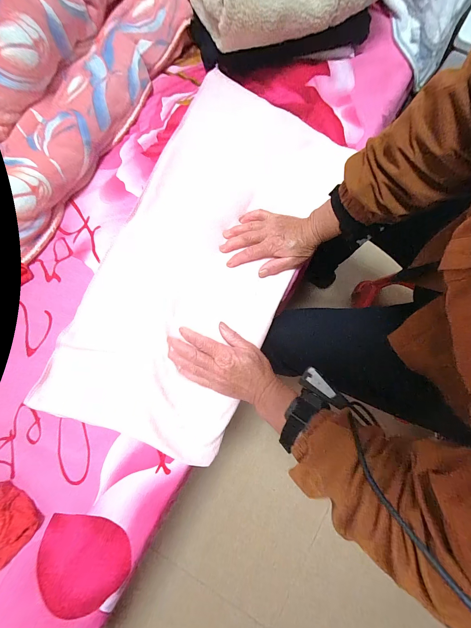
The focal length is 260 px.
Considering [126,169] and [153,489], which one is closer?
[153,489]

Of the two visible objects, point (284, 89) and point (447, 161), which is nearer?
point (447, 161)

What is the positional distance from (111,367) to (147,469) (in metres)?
0.168

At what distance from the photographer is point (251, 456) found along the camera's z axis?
0.869 m

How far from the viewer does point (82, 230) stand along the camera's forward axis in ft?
1.527

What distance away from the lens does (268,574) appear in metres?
0.839

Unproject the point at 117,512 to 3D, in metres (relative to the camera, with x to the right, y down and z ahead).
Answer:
(-0.180, 0.303, 0.390)

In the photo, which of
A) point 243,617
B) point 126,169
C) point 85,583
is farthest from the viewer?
point 243,617

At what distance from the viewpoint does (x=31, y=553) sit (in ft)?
1.172

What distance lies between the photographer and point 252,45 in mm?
465

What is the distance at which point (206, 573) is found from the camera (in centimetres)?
82.6

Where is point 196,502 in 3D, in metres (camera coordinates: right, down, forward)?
(-0.131, 0.625, 0.847)

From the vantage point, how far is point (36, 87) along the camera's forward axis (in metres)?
0.462

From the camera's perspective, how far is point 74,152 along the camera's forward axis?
435 millimetres

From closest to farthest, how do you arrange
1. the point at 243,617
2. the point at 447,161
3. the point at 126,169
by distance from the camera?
the point at 447,161
the point at 126,169
the point at 243,617

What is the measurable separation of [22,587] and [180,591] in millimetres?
694

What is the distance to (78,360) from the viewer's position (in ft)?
1.295

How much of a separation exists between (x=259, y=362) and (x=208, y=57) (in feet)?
2.025

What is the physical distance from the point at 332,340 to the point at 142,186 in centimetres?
45.7

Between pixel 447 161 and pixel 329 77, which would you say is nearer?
pixel 447 161

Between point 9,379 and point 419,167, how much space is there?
63.9 cm

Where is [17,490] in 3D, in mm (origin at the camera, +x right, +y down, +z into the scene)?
(-316, 255, 371)

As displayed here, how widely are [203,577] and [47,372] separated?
0.894 m
